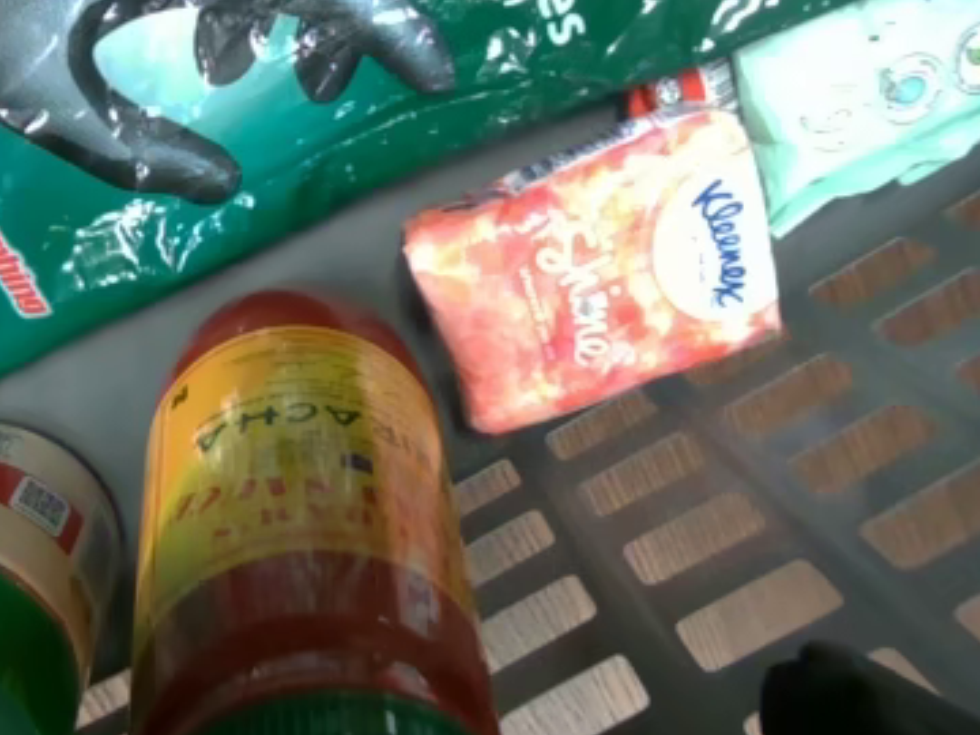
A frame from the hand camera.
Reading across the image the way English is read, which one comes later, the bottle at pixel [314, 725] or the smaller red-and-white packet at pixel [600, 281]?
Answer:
the smaller red-and-white packet
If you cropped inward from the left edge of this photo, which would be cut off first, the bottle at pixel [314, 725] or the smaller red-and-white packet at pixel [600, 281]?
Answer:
the bottle
